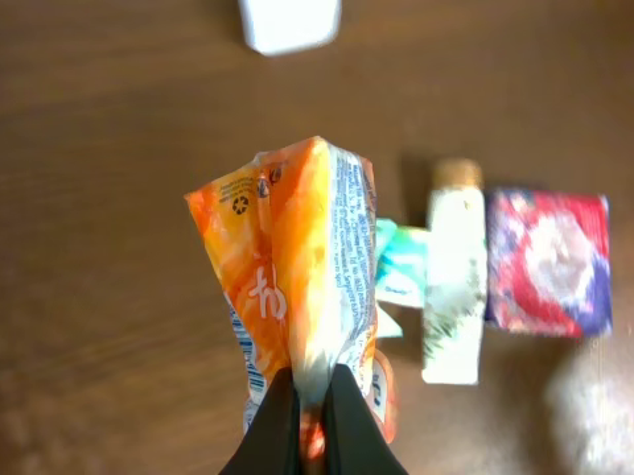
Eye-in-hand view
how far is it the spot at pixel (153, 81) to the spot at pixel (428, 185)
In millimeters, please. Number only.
305
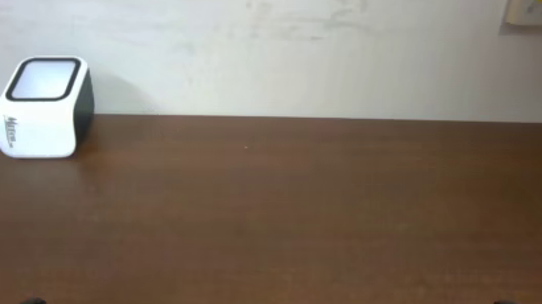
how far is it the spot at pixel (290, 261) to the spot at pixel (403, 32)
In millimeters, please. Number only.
378
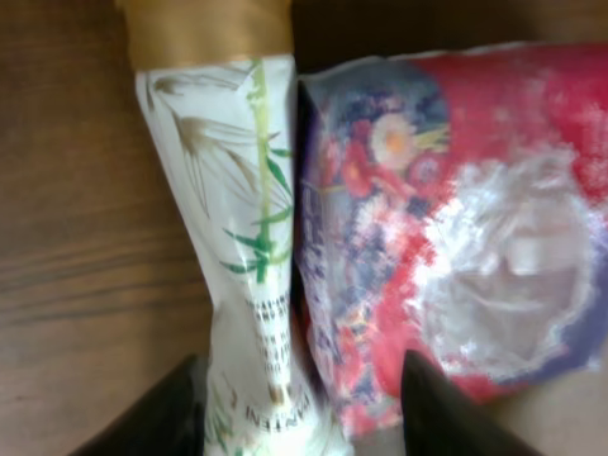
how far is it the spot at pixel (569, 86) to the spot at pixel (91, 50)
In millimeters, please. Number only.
153
